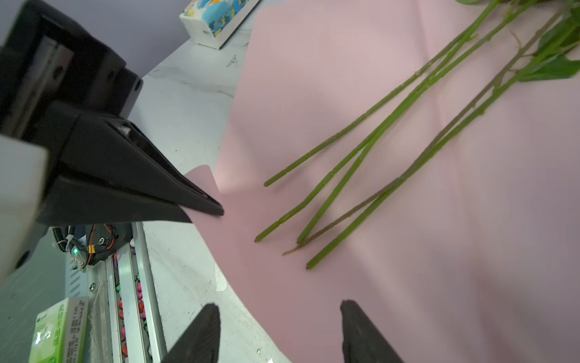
Of pixel x=99, y=16 and pixel x=307, y=277, the lower depth value goes to pixel x=307, y=277.
The camera is separated from pixel x=472, y=154 by 9 inches.
Pixel x=195, y=198 is at a depth of 5 inches.
Measured from the camera, the farther of pixel x=63, y=323 and pixel x=308, y=292 is pixel x=63, y=323.
